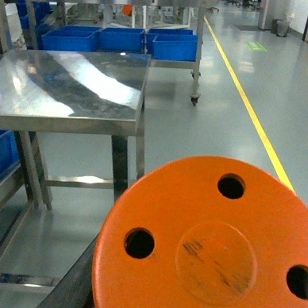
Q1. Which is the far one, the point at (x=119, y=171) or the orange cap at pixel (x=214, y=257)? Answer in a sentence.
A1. Given the point at (x=119, y=171) and the orange cap at pixel (x=214, y=257), the farther one from the lens is the point at (x=119, y=171).

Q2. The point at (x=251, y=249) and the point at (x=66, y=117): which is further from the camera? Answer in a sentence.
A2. Of the two, the point at (x=251, y=249) and the point at (x=66, y=117), the farther is the point at (x=66, y=117).

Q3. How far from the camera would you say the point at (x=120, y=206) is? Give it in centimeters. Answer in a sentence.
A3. In camera coordinates, the point at (x=120, y=206) has a depth of 7 cm.

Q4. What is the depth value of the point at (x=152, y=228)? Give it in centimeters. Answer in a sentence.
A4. The z-distance from the camera to the point at (x=152, y=228) is 7 cm.

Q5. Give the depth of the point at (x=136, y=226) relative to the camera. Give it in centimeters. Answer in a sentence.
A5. The distance between the lens and the point at (x=136, y=226) is 7 cm.

